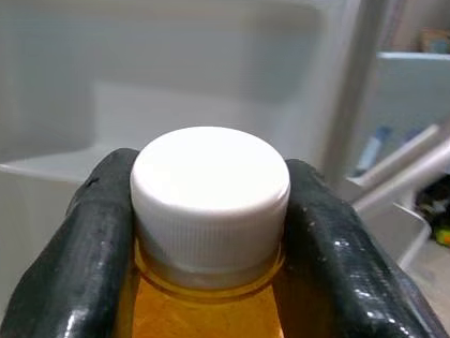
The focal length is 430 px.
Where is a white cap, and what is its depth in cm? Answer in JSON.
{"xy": [209, 186], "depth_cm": 7.1}
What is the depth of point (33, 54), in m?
0.451
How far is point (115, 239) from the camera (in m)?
0.064
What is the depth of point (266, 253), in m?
0.073
